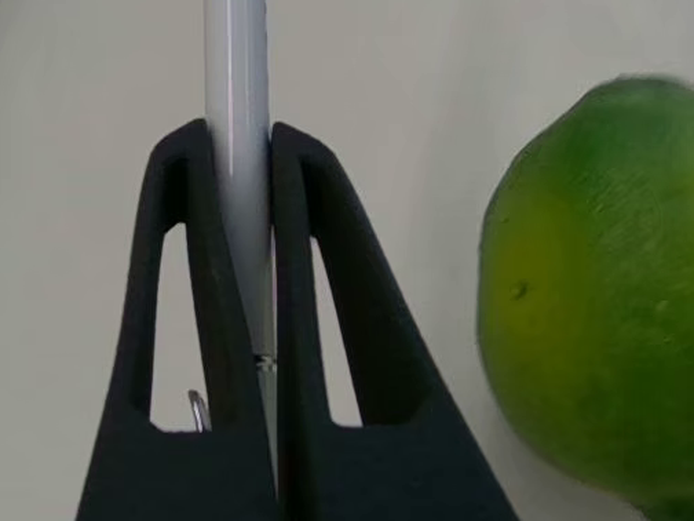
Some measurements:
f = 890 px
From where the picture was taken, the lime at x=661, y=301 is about 17 centimeters away.
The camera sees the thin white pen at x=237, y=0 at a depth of 12 centimeters.
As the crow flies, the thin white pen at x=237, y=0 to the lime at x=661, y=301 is 9 centimeters.
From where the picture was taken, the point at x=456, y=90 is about 25 centimeters away.
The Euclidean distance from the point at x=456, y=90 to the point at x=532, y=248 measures 9 centimeters.
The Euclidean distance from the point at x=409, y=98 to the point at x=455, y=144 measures 2 centimeters.
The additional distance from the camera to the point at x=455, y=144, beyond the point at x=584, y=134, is 7 centimeters.
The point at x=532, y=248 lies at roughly 18 centimeters from the camera.
